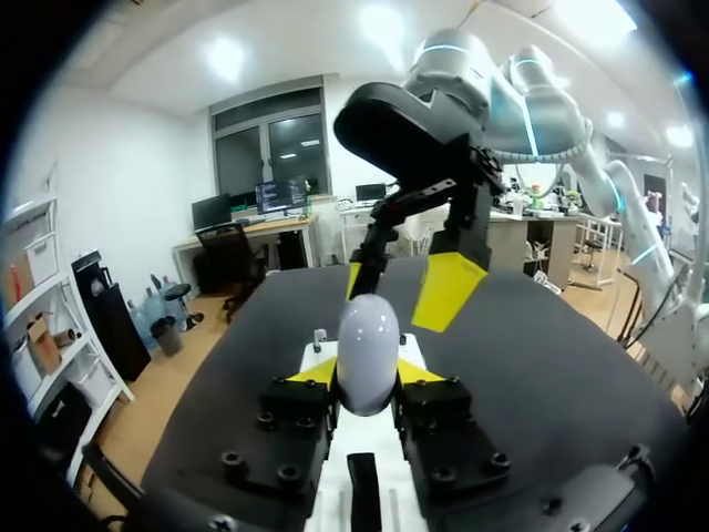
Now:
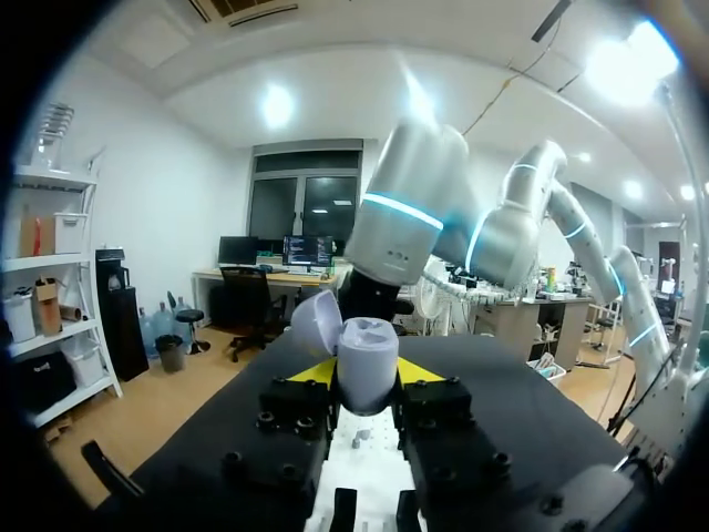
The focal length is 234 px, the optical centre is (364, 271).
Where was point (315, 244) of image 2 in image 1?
[287, 186]
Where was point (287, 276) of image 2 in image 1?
[265, 225]
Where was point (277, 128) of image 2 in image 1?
[230, 82]
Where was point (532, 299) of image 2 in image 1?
[519, 216]
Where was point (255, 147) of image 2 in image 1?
[211, 107]
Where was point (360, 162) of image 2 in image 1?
[322, 98]
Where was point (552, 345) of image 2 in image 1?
[543, 263]
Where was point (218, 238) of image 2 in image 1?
[190, 206]
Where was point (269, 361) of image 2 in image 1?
[254, 311]
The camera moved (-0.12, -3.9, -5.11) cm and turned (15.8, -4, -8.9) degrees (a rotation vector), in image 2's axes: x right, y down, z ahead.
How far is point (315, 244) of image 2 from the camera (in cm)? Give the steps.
Match in image 1: (287, 186)
Lens distortion: too large to triangulate
Estimated depth ≈ 251.1 cm
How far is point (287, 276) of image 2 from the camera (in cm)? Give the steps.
Match in image 1: (265, 225)
Lens distortion: too large to triangulate
Estimated depth ≈ 230.8 cm
